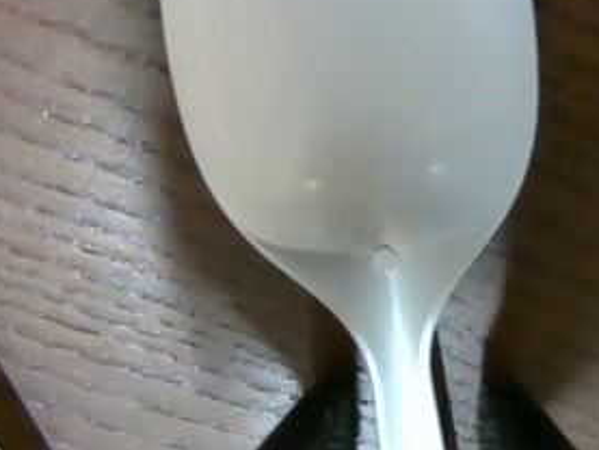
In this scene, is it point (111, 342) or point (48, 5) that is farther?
point (111, 342)

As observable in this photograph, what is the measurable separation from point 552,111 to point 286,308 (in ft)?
0.132

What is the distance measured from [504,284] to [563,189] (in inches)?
0.57

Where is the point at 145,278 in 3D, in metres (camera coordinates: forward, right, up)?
(0.091, -0.018, -0.006)

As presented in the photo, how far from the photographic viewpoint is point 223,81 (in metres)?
0.073

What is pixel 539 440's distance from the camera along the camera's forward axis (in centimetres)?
7.2

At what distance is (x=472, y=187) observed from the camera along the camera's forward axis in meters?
0.075

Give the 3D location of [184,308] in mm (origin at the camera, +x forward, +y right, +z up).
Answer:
(92, -14, -10)

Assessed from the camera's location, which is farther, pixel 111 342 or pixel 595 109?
pixel 111 342

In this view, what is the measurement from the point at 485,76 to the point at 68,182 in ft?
0.161

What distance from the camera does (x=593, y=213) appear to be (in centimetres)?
7.8

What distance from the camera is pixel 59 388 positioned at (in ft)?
0.334

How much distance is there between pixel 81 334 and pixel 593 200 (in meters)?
0.066

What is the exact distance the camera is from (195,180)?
82 mm

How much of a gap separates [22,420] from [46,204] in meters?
0.036

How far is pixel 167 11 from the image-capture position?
0.234ft

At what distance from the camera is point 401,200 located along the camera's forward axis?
76mm

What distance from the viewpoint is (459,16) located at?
0.066 metres

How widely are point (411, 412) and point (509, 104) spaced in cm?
4.5

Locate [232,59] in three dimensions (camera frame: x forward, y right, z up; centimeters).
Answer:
(7.2, -0.7, 1.7)

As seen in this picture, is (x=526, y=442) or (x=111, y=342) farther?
(x=111, y=342)
